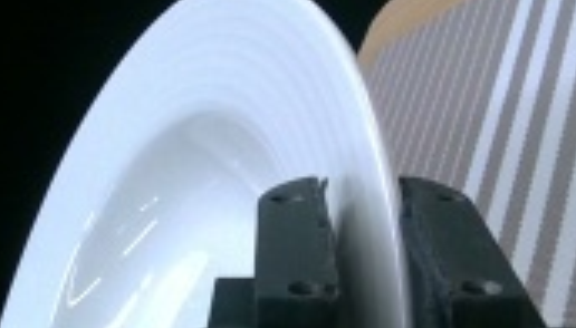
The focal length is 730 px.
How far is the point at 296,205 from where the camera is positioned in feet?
0.326

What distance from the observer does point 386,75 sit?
1.691 ft

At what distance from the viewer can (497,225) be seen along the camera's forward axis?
329 mm

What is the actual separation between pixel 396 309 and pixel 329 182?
1.23 inches

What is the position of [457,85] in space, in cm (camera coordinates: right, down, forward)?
(9.8, -4.6, 42.5)

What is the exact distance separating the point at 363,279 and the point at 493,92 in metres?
0.317

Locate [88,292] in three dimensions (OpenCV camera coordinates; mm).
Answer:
(-62, 40, 226)

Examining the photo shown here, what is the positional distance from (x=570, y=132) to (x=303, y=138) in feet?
0.739

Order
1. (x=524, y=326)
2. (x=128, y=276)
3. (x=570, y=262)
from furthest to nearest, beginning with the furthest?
(x=570, y=262), (x=128, y=276), (x=524, y=326)

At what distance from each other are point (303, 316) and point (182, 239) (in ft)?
0.443

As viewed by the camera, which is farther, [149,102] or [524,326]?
[149,102]

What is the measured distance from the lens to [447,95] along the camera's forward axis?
42.8 centimetres

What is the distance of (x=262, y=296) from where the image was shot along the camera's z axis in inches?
3.10

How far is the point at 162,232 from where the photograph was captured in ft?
0.705

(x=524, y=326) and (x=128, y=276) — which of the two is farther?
(x=128, y=276)

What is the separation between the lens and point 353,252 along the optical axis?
0.322 feet

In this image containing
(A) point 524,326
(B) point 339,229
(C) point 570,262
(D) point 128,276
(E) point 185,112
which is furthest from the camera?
(C) point 570,262

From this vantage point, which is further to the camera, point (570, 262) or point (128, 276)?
point (570, 262)

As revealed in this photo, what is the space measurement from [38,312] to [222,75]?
10.8 centimetres

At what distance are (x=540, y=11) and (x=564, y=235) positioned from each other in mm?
153

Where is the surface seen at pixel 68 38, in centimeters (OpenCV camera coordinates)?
(-33.7, -19.2, 113.1)

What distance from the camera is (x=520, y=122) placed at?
0.355 metres

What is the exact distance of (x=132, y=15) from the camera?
1189 millimetres
